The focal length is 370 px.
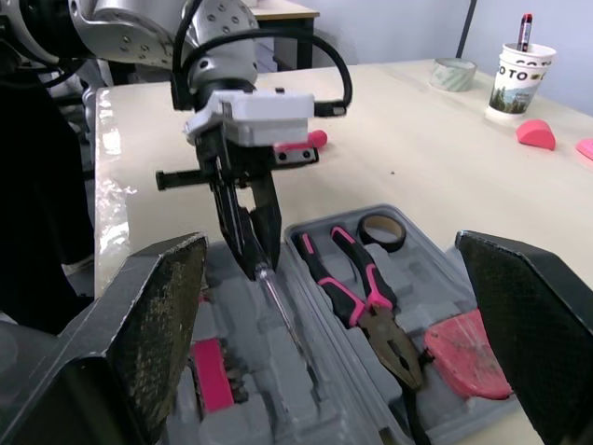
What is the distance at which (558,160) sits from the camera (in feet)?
1.59

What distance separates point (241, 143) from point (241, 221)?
2.64 inches

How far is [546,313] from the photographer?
6.6cm

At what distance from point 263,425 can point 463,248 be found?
157 millimetres

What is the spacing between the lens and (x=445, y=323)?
24.7 centimetres

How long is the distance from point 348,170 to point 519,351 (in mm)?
372

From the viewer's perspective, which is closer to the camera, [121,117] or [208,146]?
[208,146]

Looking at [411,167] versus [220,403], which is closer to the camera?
[220,403]

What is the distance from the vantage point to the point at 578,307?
61mm

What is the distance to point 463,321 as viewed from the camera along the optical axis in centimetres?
24.7

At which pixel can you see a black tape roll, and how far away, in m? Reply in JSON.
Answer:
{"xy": [382, 242], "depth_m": 0.312}

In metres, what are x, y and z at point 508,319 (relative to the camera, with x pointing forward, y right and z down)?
(0.078, 0.046, 0.021)

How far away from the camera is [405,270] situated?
11.62 inches

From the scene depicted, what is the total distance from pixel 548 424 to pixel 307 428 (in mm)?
159

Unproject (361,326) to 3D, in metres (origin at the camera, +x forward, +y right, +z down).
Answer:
(0.248, 0.044, 0.071)

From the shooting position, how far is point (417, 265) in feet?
0.98

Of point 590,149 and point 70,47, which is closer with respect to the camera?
point 70,47

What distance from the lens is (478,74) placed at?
776 millimetres
